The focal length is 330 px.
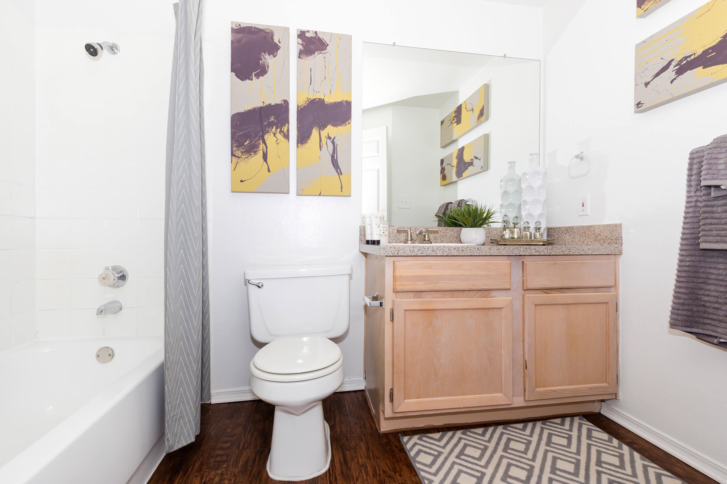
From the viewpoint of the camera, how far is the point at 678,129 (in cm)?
133

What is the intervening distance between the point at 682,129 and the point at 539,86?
0.96 m

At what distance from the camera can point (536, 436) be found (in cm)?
146

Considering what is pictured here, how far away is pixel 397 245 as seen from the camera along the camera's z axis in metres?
1.41

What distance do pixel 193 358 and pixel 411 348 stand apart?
88 cm

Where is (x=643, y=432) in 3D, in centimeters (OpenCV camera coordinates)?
(122, 83, 146)

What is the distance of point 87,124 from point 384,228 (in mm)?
1541

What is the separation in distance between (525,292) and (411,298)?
21.0 inches

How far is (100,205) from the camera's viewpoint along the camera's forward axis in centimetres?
164

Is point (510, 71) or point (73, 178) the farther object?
point (510, 71)

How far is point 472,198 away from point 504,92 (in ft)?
2.30

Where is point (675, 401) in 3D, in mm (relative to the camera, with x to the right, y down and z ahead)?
(1263, 645, 1346)

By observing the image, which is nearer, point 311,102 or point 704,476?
point 704,476

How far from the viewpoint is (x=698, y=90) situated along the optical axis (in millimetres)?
1251

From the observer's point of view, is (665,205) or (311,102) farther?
(311,102)

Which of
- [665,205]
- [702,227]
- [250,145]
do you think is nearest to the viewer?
[702,227]

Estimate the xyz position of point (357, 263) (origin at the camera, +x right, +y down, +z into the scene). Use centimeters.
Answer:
(-3, 12, 192)

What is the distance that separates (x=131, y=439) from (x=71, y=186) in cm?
125

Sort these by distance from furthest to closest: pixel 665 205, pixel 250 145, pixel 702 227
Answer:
pixel 250 145 → pixel 665 205 → pixel 702 227

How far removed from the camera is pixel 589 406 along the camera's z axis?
5.40ft

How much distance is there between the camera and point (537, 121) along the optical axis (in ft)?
6.86

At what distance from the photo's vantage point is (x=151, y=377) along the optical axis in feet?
4.15

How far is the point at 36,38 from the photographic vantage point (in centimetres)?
158
